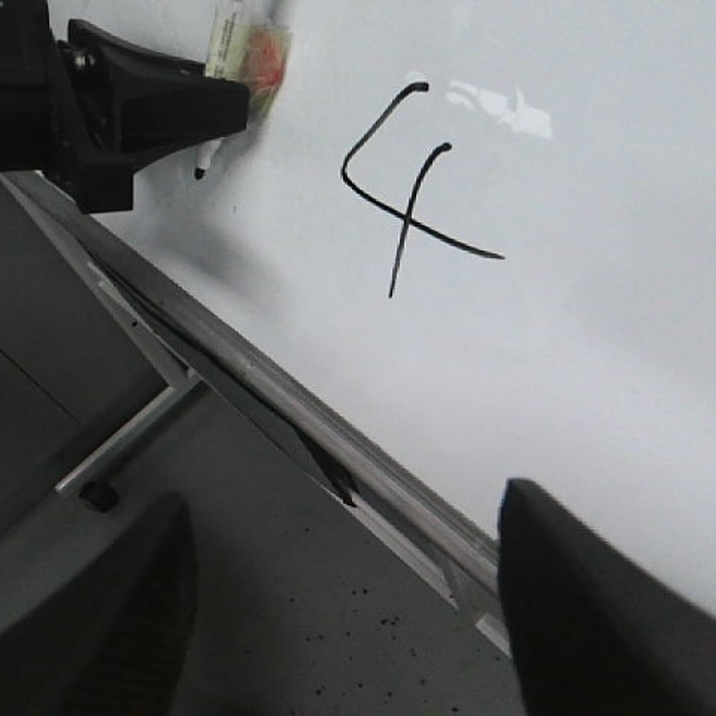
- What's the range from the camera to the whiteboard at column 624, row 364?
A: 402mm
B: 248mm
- B: 248mm
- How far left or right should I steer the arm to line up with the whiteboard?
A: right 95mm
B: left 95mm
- A: right 95mm
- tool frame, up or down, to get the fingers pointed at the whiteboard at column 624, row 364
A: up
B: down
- B: down
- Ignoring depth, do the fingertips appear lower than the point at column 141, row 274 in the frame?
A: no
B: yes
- B: yes
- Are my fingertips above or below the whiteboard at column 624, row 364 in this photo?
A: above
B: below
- B: below
